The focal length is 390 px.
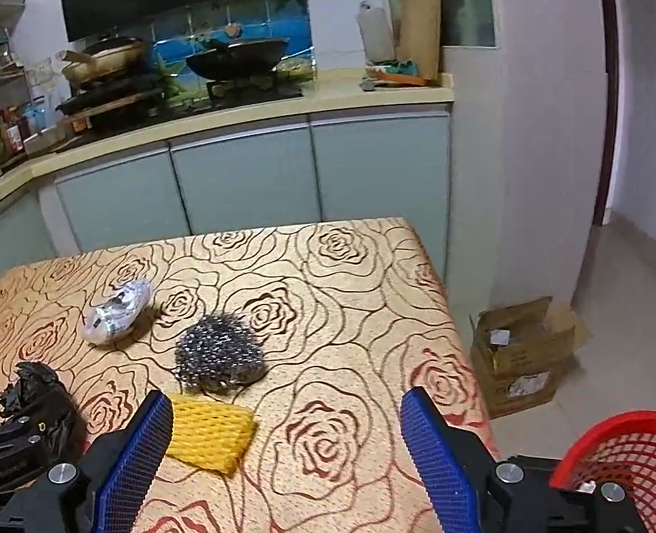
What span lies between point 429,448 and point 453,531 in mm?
27

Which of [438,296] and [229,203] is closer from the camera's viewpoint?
[438,296]

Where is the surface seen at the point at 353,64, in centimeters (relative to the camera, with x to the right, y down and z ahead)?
(11.3, -78.9, 137.7)

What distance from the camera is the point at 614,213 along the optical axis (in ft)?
6.18

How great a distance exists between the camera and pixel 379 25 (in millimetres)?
1235

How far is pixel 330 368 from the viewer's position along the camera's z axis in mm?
290

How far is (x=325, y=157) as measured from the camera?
0.99m

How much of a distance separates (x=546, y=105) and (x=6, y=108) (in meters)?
1.73

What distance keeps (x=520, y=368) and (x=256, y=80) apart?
112.2 centimetres

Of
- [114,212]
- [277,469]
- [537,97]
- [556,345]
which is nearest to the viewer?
[277,469]

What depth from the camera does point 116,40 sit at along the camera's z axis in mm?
953

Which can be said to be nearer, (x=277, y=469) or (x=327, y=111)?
(x=277, y=469)

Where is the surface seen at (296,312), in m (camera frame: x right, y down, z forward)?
(-0.029, 0.042, 0.352)

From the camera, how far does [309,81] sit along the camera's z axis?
1309mm

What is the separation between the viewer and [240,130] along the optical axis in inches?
36.60

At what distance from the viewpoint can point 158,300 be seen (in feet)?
1.27

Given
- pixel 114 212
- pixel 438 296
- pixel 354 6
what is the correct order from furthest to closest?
pixel 354 6
pixel 114 212
pixel 438 296

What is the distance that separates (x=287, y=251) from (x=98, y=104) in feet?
2.98

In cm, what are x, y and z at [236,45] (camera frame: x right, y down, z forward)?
(-23.0, -60.6, 91.7)

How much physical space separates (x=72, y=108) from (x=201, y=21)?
0.60m

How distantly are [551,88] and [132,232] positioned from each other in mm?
1131

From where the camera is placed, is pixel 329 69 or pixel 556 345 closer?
pixel 556 345

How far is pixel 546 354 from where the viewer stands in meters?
0.88
